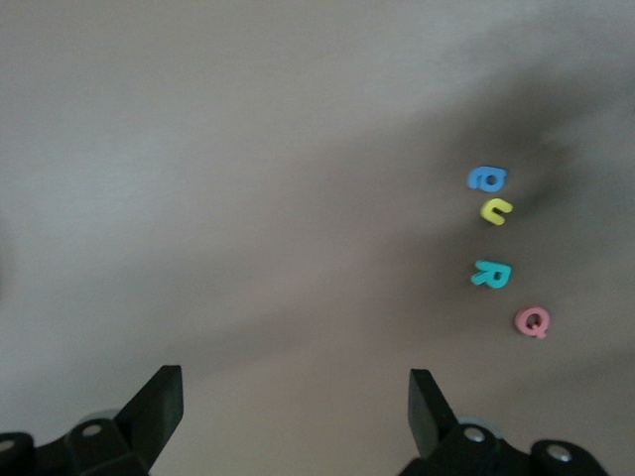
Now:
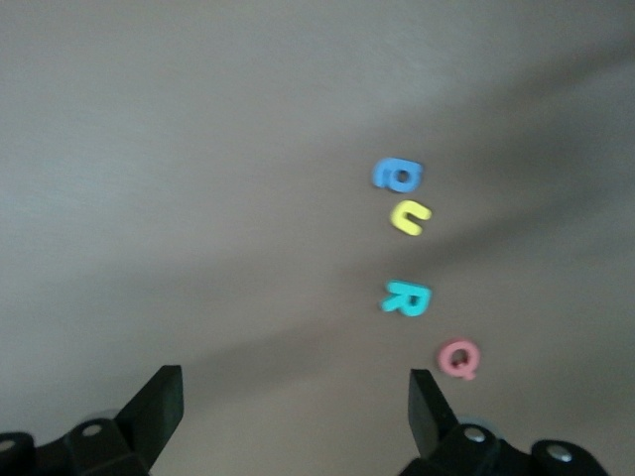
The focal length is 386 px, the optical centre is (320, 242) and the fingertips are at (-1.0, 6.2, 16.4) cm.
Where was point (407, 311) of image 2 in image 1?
[492, 283]
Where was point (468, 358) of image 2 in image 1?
[541, 321]
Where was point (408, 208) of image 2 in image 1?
[494, 204]
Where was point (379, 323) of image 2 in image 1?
[469, 294]
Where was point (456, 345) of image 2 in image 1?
[531, 311]
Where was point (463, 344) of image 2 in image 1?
[537, 310]
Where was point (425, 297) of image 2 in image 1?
[506, 273]
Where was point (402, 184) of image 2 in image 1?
[490, 186]
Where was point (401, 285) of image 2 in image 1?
[488, 263]
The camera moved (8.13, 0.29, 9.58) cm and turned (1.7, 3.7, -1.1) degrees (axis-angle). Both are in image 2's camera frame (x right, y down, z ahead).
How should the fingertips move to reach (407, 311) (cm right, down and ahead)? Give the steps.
Same point in image 1: (492, 283)
Lens distortion: small
With the camera's turn undone = (492, 283) rotated by (-1.7, -3.7, 1.1) degrees = (463, 296)
Disparity in x = 463 − 407 = 56 px
Pixels from centre = 463 − 320 = 143 px
Depth = (focal length × move right − pixels from centre × move ahead) / disparity = (386 × 8.13 − 143 × 9.58) / 56 = (3138.18 − 1369.94) / 56 = 1768.24 / 56 = 31.6 cm
Right of the camera = (x − centre x) × depth / focal length = (407 − 320) × 31.6 / 386 = 7.1 cm
Down from the camera = (y − centre y) × depth / focal length = (311 − 242) × 31.6 / 386 = 5.6 cm
Offset = (right, down, depth) − fingertips = (7.1, 5.6, 31.6) − (-1.0, 6.2, 16.4) = (8.1, -0.6, 15.2) cm
Would the fingertips close on that exact spot? no
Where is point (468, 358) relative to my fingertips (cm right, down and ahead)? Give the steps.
Same point in image 1: (541, 321)
Lens distortion: small
With the camera's turn undone = (541, 321) rotated by (-1.7, -3.7, 1.1) degrees = (509, 334)
Disparity in x = 509 − 468 = 41 px
Pixels from centre = 509 − 320 = 189 px
Depth = (focal length × move right − pixels from centre × move ahead) / disparity = (386 × 8.13 − 189 × 9.58) / 41 = (3138.18 − 1810.62) / 41 = 1327.56 / 41 = 32.4 cm
Right of the camera ≈ 12.5 cm
Down from the camera ≈ 9.9 cm
Offset = (right, down, depth) − fingertips = (12.5, 9.9, 32.4) − (-1.0, 6.2, 16.4) = (13.5, 3.7, 16.0) cm
Would the fingertips close on that exact spot? no
